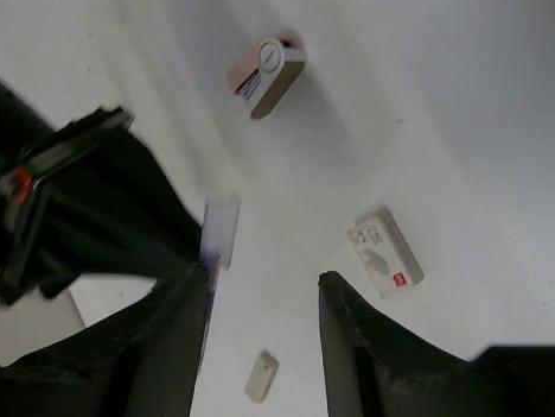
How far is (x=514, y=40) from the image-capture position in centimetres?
25.6

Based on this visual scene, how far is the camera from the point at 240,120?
400 millimetres

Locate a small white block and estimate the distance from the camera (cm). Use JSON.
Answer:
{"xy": [262, 374], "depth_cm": 43.8}

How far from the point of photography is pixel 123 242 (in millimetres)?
225

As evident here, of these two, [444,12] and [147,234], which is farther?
[444,12]

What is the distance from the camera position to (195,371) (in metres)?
0.132

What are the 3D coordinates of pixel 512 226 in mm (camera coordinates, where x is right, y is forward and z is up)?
(140, 275, -11)

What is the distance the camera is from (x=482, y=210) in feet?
0.934

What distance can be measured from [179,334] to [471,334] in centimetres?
25.2

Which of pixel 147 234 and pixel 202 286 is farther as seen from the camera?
pixel 147 234

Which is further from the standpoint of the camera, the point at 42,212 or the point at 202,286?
the point at 42,212

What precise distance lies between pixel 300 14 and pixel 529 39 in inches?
6.13

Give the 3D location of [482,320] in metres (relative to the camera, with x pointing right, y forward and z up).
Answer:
(0.133, 0.298, -0.073)

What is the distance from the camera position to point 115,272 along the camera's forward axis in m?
0.235

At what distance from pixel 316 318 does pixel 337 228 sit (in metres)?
0.085

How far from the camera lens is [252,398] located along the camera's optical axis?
456 mm

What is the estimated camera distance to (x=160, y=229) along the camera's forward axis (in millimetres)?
220

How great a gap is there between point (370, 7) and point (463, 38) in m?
0.065
